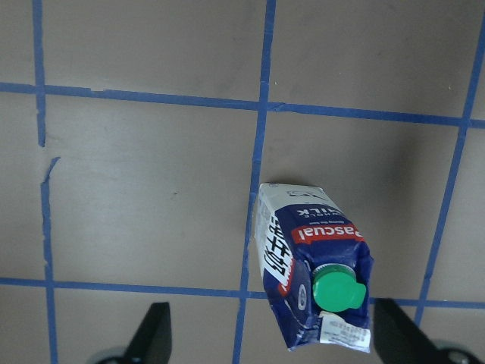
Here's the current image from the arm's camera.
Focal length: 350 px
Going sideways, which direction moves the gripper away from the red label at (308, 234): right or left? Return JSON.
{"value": "left"}
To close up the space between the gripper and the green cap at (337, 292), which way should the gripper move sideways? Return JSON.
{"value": "right"}
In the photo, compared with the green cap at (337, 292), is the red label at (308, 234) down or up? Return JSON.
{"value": "up"}
